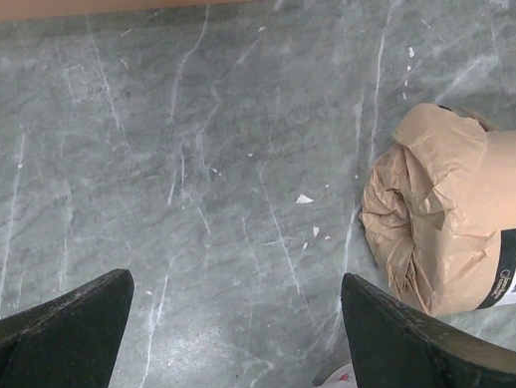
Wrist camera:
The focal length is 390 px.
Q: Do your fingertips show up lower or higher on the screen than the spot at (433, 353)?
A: higher
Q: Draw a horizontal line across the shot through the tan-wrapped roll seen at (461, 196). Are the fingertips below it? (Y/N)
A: Y
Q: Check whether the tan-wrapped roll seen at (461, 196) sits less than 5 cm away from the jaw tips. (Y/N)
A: N
